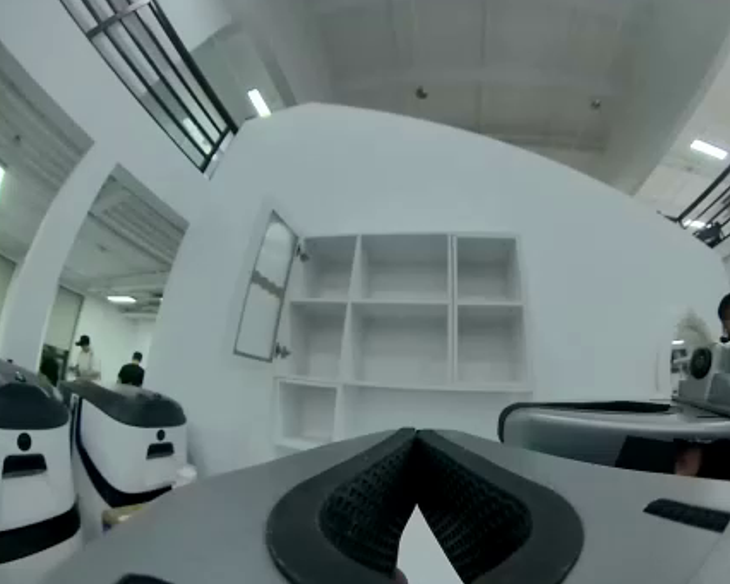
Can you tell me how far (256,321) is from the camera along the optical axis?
0.91 meters

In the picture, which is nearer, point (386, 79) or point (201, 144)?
point (201, 144)

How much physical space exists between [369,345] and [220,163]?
2.25 m

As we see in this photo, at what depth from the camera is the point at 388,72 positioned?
3.22 metres

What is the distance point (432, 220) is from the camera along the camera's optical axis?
136.1cm

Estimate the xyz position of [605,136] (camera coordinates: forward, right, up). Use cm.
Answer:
(291.7, 398.6, 280.7)

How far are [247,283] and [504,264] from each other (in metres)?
1.09

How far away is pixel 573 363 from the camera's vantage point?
89.9 centimetres

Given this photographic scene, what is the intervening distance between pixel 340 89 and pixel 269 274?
13.183 ft

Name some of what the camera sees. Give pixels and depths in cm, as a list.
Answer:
- door (264, 288): 95.7 cm

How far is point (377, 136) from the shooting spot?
5.791 feet

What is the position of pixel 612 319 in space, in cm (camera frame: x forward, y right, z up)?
(90.4, 118.2, -12.3)

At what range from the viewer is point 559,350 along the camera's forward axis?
940 mm

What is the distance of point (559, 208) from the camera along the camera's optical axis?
119.3 cm

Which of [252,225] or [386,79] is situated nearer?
[252,225]

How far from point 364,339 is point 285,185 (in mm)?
1276

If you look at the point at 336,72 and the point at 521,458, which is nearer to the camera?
the point at 521,458

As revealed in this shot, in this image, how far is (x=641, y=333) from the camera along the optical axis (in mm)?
830
